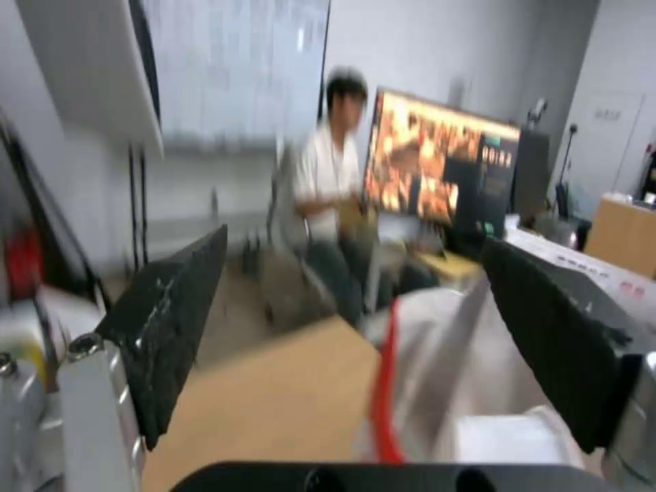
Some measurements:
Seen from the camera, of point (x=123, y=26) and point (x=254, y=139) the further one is point (x=254, y=139).
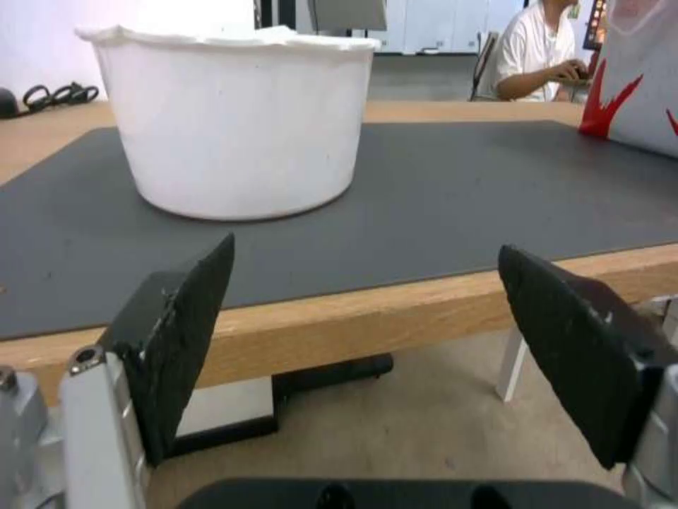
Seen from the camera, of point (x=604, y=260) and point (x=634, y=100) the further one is point (x=634, y=100).
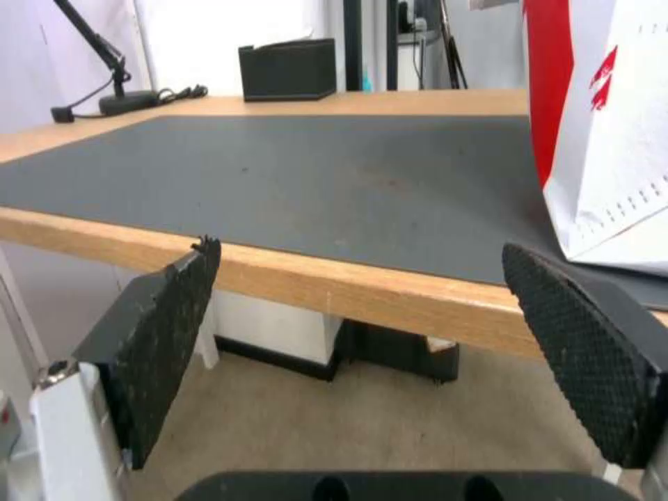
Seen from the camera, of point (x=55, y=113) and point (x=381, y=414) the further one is point (x=381, y=414).
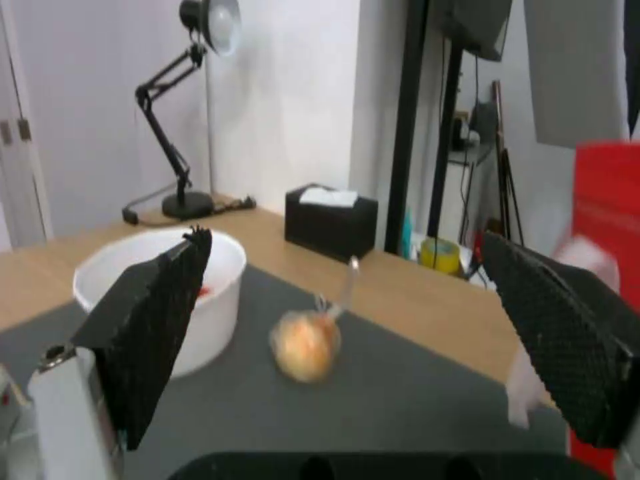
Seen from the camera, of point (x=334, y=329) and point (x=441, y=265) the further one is point (x=441, y=265).
